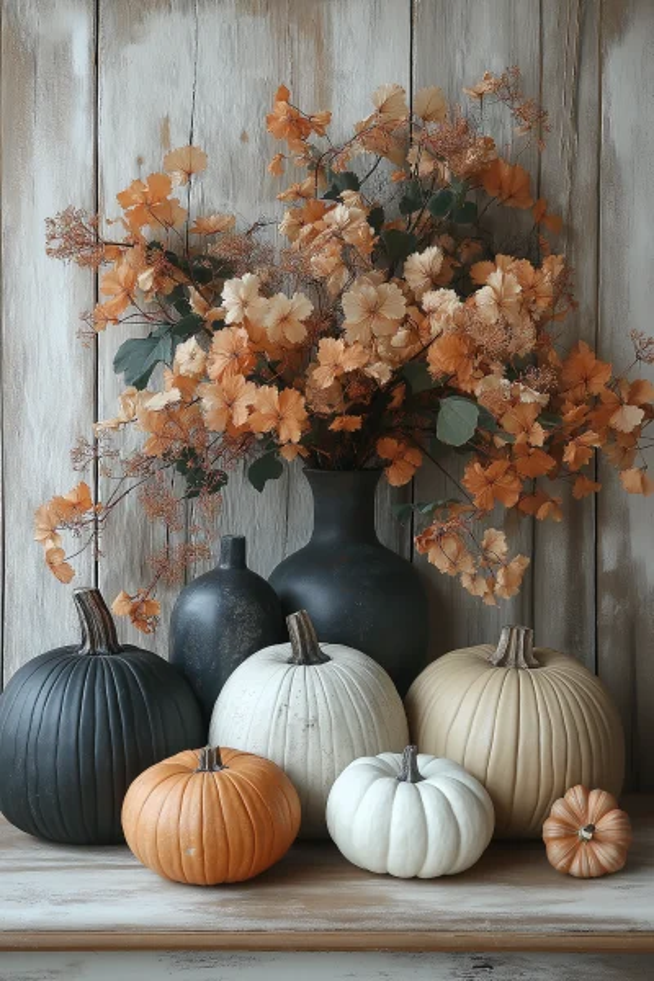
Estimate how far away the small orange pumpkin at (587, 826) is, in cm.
123.3
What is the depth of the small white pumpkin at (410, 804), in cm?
120.1
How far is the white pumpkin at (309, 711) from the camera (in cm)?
129.1
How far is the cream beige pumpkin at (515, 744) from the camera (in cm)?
131.6
